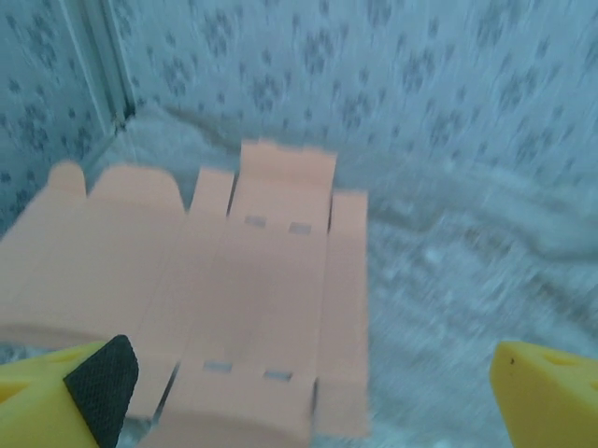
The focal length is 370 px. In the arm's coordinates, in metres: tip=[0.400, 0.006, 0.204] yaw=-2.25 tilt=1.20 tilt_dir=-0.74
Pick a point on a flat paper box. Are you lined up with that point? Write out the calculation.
Flat paper box: pixel (234, 299)
Where the gripper would land, going straight down: below the image
Gap right in the image ≈ -0.039 m
Gap up in the image ≈ 0.126 m
Image right, in the arm's axes = (cos(yaw), sin(yaw)) = (cos(-2.25), sin(-2.25)) = (-0.628, -0.778)
Image up, in the arm's axes = (-sin(yaw), cos(yaw)) = (0.778, -0.628)
Move = gap right × image right + gap up × image up = -0.039 × (-0.628, -0.778) + 0.126 × (0.778, -0.628) = (0.123, -0.049) m
New position = tip + move = (0.400, 0.006) + (0.123, -0.049) = (0.523, -0.043) m
Distance to move = √(0.123² + (-0.049)²) = 0.132 m
Lined up (within 0.02 m)? 0.132 ≥ 0.02, so no
